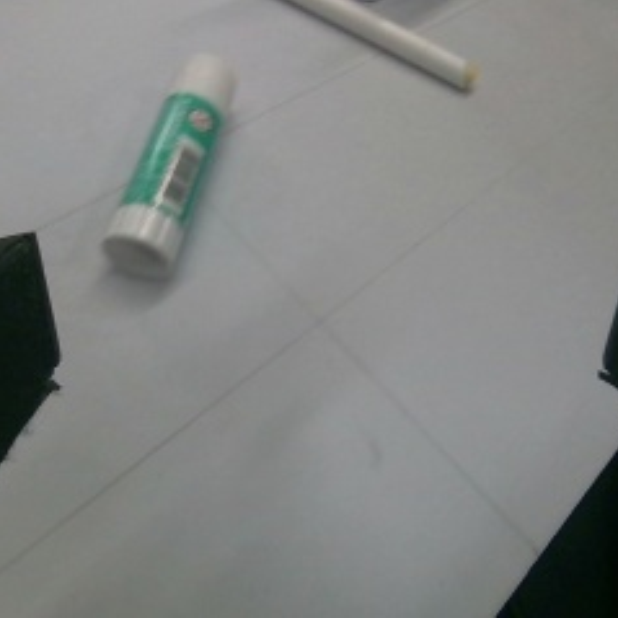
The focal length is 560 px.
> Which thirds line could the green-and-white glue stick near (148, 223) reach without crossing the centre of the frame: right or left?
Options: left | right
left
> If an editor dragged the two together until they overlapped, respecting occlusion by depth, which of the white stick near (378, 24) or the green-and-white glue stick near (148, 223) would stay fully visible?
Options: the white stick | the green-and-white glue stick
the green-and-white glue stick
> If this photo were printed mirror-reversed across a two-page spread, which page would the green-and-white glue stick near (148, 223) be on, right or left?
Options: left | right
right
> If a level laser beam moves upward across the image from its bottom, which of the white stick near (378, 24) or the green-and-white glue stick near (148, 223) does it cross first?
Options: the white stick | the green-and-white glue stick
the green-and-white glue stick
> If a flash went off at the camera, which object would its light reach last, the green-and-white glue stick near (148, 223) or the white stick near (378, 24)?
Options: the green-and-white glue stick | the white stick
the white stick
